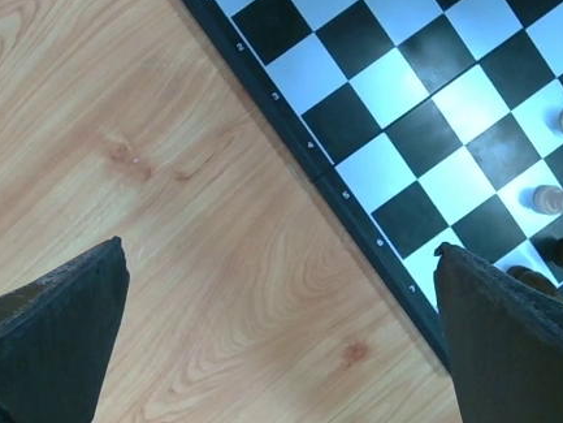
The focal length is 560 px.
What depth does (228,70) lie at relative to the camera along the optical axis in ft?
1.02

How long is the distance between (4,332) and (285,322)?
0.808 feet

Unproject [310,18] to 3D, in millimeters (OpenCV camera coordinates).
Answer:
(15, -102, 294)

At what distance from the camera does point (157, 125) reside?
31.2 centimetres

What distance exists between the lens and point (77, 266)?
0.12 meters

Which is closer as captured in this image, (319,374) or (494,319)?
(494,319)

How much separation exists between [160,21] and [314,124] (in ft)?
0.34

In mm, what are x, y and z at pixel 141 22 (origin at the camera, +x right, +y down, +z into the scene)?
(-78, -104, 307)

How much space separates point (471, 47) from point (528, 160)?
0.07 m

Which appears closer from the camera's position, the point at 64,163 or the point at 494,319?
the point at 494,319

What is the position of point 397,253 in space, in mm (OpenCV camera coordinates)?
(63, 22, 308)

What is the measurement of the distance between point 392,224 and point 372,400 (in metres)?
0.11

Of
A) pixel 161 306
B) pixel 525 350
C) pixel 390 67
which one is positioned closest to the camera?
pixel 525 350

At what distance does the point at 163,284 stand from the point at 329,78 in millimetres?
147

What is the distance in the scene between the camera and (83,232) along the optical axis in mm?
316

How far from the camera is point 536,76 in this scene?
0.30 m

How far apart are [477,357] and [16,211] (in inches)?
10.74

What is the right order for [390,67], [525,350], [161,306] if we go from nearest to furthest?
[525,350]
[390,67]
[161,306]

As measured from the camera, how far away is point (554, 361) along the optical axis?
8.6 cm

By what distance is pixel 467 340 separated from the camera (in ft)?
0.41

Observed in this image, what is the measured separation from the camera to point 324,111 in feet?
0.98

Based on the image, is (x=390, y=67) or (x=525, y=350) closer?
(x=525, y=350)

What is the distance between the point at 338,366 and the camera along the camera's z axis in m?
0.33
